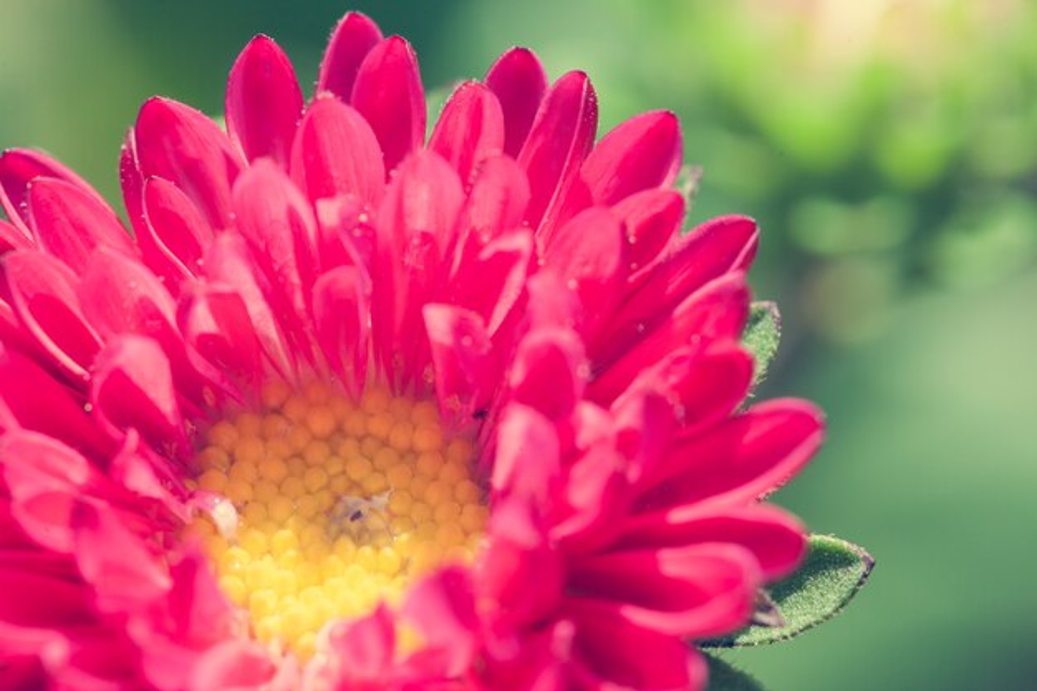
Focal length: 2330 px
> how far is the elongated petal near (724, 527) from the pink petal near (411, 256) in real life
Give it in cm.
It's about 2.8 cm.
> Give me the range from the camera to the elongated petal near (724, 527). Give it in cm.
The elongated petal near (724, 527) sits about 13.4 cm away.
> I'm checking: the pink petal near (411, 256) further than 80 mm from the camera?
yep
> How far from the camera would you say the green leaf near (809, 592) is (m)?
About 0.146 m.
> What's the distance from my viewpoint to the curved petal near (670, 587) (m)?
0.133 m or so.
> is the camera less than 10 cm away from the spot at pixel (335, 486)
nope
